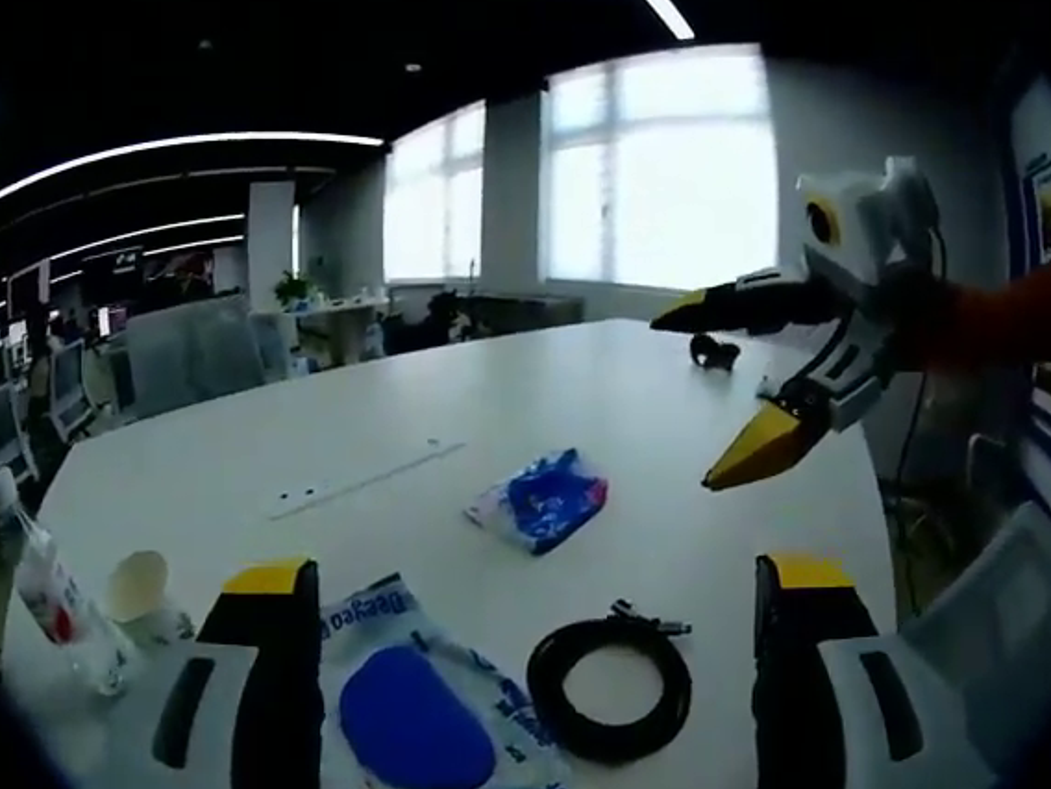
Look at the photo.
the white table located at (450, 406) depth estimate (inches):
27
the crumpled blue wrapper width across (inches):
3
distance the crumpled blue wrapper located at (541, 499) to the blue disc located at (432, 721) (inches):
10
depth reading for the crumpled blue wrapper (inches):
16
